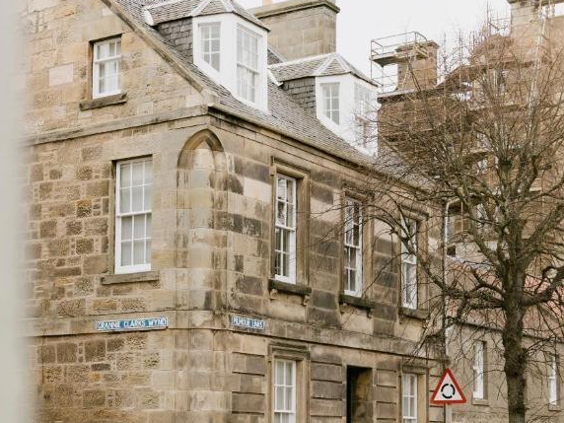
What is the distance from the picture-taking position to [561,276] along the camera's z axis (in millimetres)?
20133

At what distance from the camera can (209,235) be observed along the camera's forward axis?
1987 centimetres

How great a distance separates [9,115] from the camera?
2.00 ft

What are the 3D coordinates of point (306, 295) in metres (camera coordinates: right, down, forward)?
(0.49, 1.69, 22.29)

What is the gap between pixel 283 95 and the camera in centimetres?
2586

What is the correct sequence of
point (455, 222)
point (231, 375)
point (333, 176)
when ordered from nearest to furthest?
point (231, 375) < point (333, 176) < point (455, 222)

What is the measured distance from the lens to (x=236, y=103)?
850 inches

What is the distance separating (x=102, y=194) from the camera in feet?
69.4

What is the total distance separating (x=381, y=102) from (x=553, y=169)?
956cm

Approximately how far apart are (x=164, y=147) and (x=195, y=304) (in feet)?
9.91

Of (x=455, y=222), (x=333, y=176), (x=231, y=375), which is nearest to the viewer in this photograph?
(x=231, y=375)

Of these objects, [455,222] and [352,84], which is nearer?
[352,84]

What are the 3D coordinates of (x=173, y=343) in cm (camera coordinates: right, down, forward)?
(-192, 233, 1942)

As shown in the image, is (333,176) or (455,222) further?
(455,222)

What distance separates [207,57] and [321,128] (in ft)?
13.3

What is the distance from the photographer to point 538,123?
21.6 m

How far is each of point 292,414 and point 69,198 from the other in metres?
6.11

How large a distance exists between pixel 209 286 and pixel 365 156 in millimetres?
7130

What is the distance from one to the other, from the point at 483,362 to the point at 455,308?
264 inches

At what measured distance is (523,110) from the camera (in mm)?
21913

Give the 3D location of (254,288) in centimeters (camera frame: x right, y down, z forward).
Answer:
(-51, 145, 2077)

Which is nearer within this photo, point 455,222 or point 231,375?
point 231,375

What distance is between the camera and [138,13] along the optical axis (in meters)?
23.8
